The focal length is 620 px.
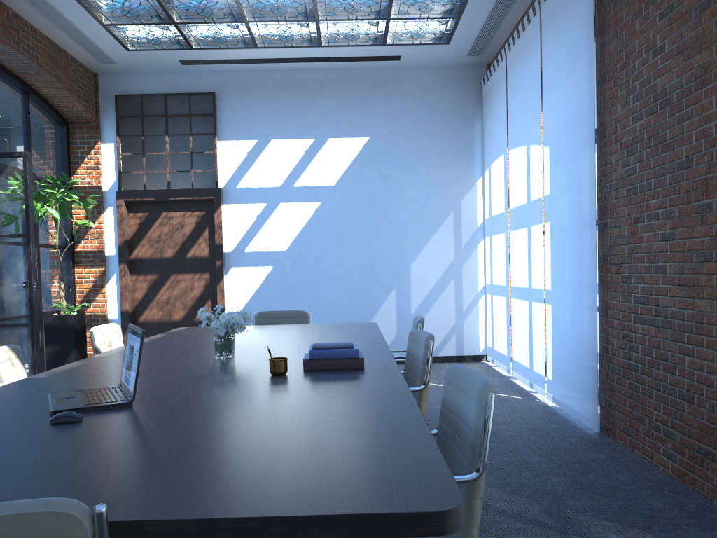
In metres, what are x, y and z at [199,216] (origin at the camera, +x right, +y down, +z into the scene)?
(-2.16, -1.05, 8.43)

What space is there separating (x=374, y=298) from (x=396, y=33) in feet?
10.9

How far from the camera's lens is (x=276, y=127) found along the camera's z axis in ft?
27.4

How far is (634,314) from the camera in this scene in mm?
4171

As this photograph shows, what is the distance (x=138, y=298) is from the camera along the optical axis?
27.8 ft

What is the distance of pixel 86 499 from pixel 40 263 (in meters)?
7.12

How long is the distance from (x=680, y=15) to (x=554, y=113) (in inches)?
75.7

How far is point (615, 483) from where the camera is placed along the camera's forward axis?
12.0 feet

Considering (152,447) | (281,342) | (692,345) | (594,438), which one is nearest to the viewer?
(152,447)

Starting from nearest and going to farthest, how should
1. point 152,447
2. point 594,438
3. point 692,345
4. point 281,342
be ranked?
1. point 152,447
2. point 692,345
3. point 281,342
4. point 594,438

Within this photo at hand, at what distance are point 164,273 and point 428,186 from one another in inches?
149

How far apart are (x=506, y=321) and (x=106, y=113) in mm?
5900

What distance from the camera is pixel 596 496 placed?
345 cm

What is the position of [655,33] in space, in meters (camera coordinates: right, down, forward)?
(1.81, -1.59, 3.78)

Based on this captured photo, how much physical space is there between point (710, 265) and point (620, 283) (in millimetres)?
1093

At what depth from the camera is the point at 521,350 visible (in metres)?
6.70

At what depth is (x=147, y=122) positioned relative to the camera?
827 cm

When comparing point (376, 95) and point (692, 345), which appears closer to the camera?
point (692, 345)

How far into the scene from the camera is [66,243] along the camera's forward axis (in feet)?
27.0

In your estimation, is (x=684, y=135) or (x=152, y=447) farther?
(x=684, y=135)

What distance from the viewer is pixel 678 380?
3.63 m

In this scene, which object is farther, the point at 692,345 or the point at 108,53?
the point at 108,53

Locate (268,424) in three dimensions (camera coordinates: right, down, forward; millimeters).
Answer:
(-283, 412, 1953)
